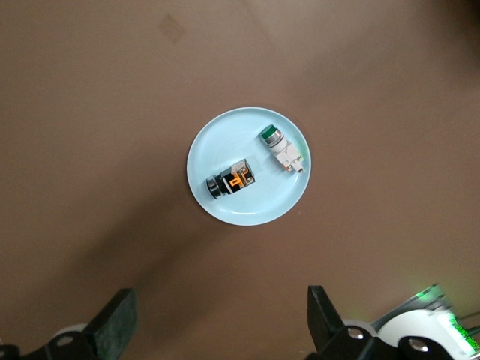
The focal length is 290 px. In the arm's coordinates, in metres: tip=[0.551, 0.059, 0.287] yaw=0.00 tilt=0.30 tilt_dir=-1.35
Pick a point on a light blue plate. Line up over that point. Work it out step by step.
Light blue plate: at (229, 140)
Where the gripper would land: (221, 153)
Gap right in the picture ≈ 0.012 m
Gap up in the picture ≈ 0.019 m
Picture right, in the arm's axes = (cos(yaw), sin(yaw)) = (cos(0.00), sin(0.00)) = (1.000, 0.000)
Picture up, in the arm's axes = (-sin(yaw), cos(yaw)) = (0.000, 1.000)
Move = gap right × picture right + gap up × picture up = 0.012 × (1.000, 0.000) + 0.019 × (0.000, 1.000) = (0.012, 0.019) m
Target = tip + move = (0.551, 0.059) + (0.012, 0.019) = (0.563, 0.078) m
Length of the move = √(0.012² + 0.019²) = 0.022 m
Lined up already (within 0.02 m)? 0.022 ≥ 0.02, so no
